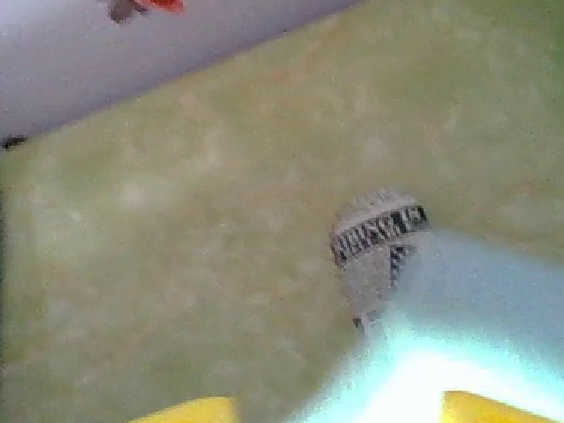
If I drew a straight line from the spot at pixel (35, 214) to the spot at pixel (238, 203), how long would it be? Measure in metres.
About 0.179 m

How much distance separates the camera from the spot at pixel (301, 29)? Measure in metres.
About 0.425 m

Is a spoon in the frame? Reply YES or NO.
NO

Point to a grey sock, then give the depth in metres.
(376, 238), 0.314 m

